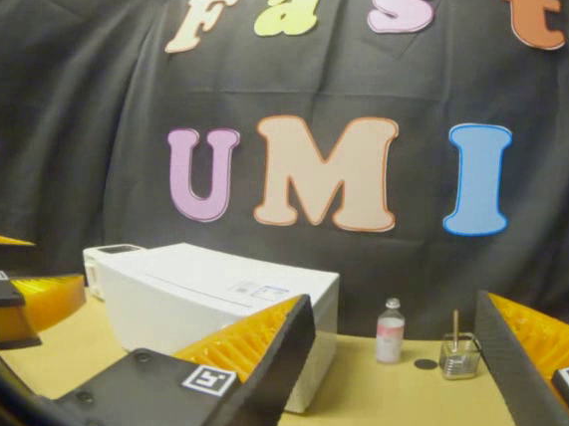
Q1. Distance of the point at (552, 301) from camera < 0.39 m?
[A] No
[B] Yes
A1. A

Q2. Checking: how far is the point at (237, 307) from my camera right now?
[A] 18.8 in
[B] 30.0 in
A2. A

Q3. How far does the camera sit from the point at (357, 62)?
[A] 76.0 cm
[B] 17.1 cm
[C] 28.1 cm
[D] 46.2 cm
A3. A

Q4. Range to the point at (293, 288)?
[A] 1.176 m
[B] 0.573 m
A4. B

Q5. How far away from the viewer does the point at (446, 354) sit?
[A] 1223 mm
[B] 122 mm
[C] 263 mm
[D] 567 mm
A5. D

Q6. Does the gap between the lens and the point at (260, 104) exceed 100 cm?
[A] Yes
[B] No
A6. B

